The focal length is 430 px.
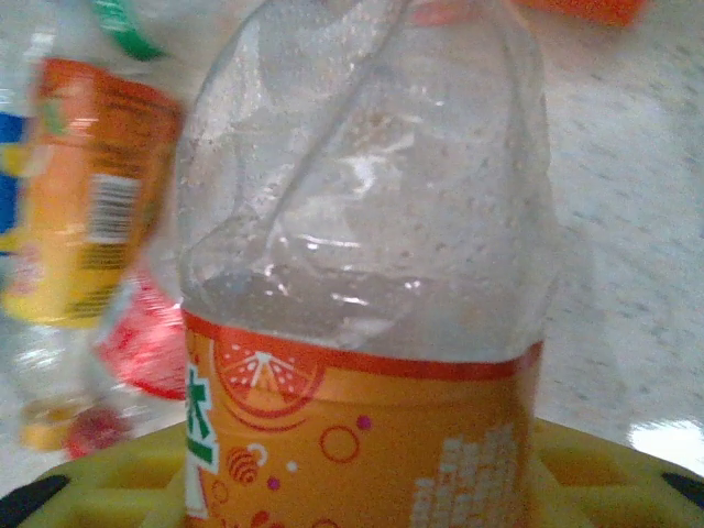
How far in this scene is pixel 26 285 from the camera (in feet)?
0.67

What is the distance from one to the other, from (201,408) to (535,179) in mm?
152

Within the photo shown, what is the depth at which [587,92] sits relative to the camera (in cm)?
16.0

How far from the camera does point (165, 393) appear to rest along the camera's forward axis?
0.18 m

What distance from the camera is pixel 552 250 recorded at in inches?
6.47

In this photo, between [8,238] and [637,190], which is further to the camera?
[8,238]

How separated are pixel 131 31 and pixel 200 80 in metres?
0.04

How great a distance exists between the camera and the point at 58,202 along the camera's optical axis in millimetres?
198

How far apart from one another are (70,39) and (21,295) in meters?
0.13

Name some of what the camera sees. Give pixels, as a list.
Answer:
- crumpled bottle [363,286]

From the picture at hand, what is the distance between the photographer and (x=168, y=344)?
6.76 inches

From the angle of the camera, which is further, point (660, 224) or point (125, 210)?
point (125, 210)

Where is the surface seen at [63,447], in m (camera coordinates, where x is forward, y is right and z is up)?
(0.236, -0.161, -0.099)

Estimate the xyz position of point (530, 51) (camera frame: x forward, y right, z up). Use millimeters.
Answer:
(166, 69, 85)

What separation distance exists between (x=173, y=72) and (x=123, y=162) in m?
0.06

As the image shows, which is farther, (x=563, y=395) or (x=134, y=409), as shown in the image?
(x=134, y=409)

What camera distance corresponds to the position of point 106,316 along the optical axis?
183mm

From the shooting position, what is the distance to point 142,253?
0.23 metres
